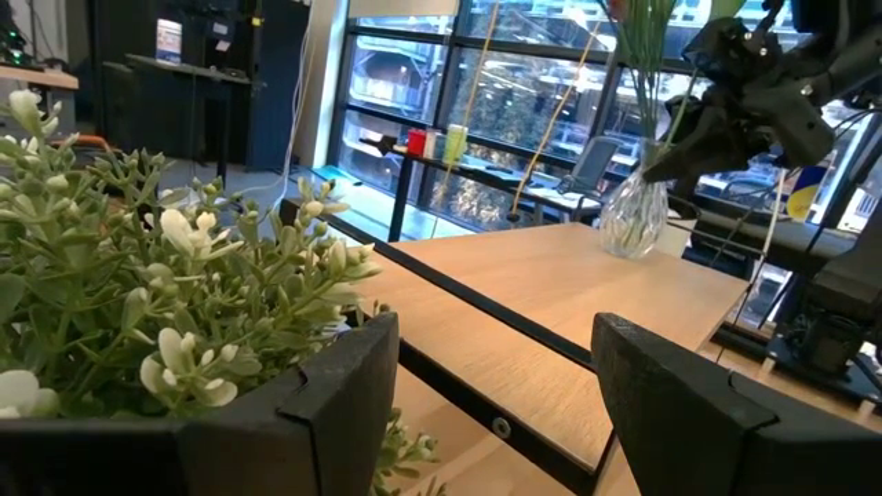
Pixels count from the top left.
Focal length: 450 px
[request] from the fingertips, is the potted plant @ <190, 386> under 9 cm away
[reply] yes
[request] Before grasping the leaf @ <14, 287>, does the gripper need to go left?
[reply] yes
